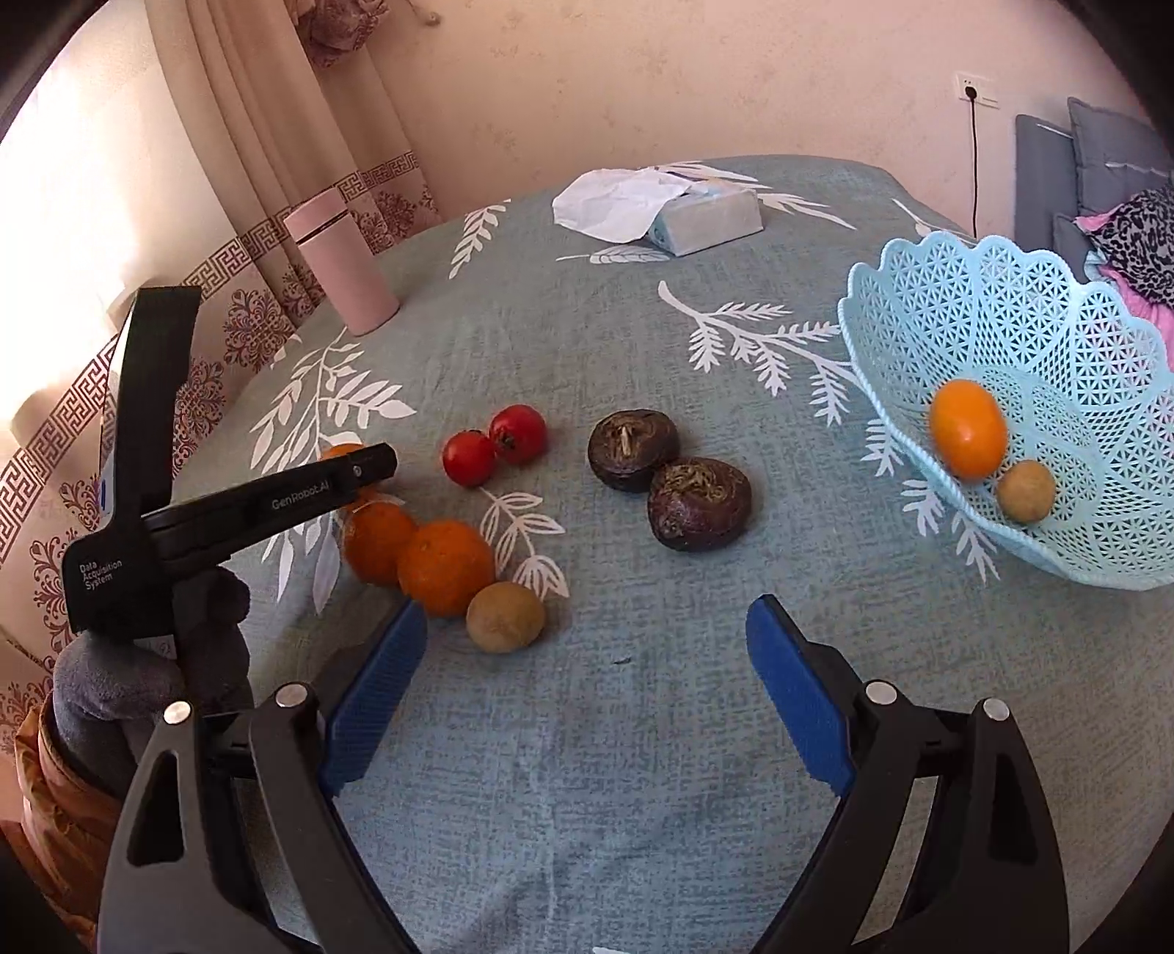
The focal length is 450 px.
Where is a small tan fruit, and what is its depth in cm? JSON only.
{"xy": [506, 616], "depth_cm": 14.9}
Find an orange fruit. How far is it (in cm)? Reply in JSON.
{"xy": [968, 429], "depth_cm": 12.4}
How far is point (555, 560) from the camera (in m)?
0.183
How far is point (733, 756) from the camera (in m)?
0.112
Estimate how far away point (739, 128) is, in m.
0.768
